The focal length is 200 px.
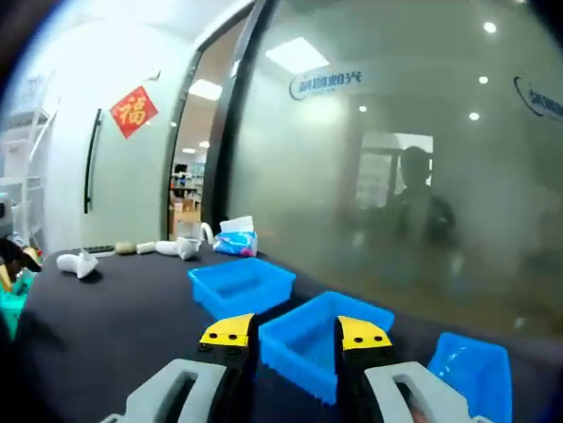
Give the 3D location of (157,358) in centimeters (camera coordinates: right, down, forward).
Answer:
(-15.6, 17.3, 15.9)

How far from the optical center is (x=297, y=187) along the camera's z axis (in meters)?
0.543

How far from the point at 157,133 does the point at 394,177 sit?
5.422ft

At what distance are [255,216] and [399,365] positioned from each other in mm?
637

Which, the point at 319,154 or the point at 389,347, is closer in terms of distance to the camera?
the point at 389,347

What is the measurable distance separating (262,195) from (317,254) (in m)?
0.265

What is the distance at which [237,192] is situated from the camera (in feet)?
2.439

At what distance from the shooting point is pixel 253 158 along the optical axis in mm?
676

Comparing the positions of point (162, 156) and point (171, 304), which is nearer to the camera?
point (171, 304)

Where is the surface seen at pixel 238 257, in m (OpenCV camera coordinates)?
(-0.125, 0.131, 0.560)

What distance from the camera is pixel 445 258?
28.4cm

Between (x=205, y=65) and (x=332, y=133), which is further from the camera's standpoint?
(x=205, y=65)

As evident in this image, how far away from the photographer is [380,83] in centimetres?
36.4

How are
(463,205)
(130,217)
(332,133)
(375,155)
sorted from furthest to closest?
1. (130,217)
2. (332,133)
3. (375,155)
4. (463,205)

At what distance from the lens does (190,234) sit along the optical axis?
1.899 feet

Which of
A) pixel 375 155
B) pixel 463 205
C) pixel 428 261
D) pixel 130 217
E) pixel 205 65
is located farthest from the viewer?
pixel 205 65

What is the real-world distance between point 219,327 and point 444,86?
0.528 metres

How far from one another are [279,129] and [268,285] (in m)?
0.469

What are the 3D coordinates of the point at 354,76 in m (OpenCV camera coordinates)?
(0.180, -0.354, 0.408)

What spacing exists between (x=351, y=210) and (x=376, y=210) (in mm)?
61

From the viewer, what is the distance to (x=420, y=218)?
326 millimetres

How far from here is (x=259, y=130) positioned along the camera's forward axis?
0.659 m

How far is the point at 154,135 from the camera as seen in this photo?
1.289 metres
